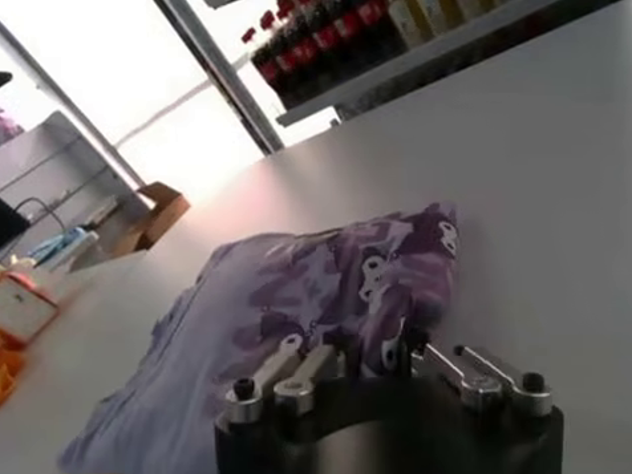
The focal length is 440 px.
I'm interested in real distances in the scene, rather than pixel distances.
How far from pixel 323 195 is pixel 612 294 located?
31.2 centimetres

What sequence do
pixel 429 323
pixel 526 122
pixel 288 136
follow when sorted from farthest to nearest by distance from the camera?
pixel 288 136 > pixel 526 122 > pixel 429 323

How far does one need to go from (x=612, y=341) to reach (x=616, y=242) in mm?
58

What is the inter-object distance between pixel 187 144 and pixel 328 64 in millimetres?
1664

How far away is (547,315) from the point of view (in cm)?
19.3

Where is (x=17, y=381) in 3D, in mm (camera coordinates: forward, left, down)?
(598, 377, 185)

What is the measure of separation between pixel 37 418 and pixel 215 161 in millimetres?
2285

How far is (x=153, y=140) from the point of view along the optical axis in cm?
276.2

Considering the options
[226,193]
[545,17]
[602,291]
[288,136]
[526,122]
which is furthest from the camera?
[288,136]

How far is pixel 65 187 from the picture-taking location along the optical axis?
3028mm

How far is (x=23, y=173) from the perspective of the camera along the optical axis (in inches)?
114.29

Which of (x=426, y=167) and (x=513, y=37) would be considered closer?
(x=426, y=167)

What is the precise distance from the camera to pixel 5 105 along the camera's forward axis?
9.592 feet

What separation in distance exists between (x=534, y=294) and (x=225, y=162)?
2533mm

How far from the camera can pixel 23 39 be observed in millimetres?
2657

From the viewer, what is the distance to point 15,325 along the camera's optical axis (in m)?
0.690

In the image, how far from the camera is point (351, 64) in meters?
1.139

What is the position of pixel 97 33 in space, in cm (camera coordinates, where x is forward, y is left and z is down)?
(237.3, 110.1, -103.1)

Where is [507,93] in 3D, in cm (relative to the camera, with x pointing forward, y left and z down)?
(38.4, -17.4, -13.0)

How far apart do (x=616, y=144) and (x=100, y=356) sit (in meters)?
0.512

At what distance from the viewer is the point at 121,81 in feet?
8.308

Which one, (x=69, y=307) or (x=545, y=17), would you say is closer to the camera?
(x=69, y=307)

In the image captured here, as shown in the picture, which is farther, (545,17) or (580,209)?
(545,17)
